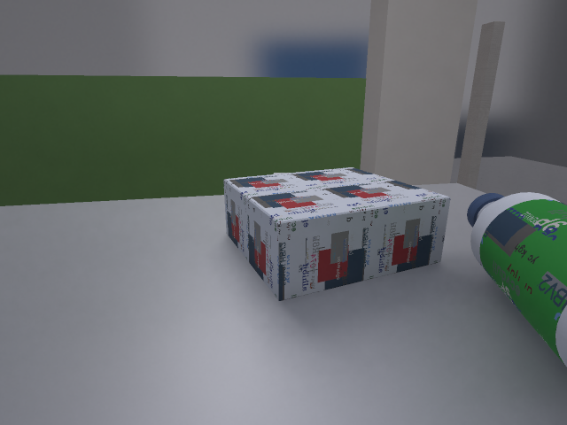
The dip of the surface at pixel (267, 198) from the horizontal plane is 0°.
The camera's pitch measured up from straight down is 72°.
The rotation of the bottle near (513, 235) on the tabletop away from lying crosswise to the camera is 81°.
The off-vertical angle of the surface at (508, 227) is 35°.
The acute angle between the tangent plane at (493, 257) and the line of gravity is 0°.
